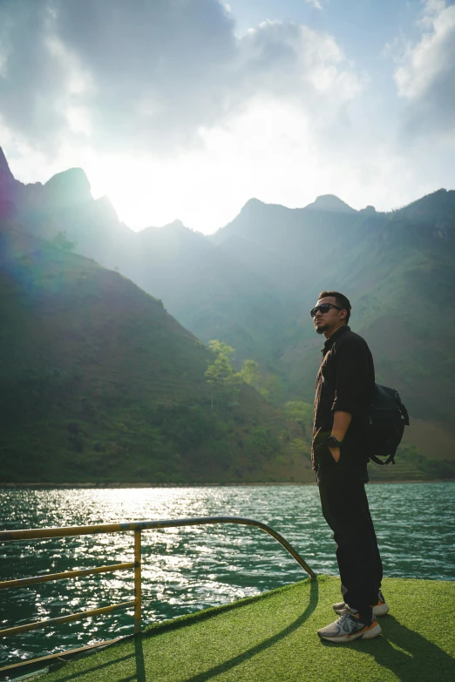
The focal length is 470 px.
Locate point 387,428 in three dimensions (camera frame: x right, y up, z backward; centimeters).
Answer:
(128, -70, -373)

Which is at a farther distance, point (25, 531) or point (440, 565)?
point (440, 565)

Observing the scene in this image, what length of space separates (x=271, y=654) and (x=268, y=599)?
1.94 metres

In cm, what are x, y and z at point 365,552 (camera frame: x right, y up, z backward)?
(111, -171, -376)

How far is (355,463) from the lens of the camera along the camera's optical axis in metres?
3.82

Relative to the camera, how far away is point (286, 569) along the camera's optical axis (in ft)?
47.3

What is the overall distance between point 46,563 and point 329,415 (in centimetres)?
1609

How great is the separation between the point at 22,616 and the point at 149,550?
30.8 feet

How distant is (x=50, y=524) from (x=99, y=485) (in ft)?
166

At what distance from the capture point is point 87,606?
414 inches

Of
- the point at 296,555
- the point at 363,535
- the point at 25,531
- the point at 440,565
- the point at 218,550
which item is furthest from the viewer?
the point at 218,550

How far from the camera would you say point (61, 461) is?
77.1 metres

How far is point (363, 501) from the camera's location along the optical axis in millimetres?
3861

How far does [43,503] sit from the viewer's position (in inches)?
1652

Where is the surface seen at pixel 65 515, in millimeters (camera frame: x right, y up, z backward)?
(-10858, -11707, -31328)

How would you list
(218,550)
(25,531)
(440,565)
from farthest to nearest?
(218,550) > (440,565) > (25,531)

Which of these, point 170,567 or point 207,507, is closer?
point 170,567

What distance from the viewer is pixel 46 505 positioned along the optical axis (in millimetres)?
39156

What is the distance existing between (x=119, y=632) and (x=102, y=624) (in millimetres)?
853

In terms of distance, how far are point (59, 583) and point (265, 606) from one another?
10972mm

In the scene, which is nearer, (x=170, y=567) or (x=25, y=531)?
(x=25, y=531)

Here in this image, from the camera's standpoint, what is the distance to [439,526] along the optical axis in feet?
84.9

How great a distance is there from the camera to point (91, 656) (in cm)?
384
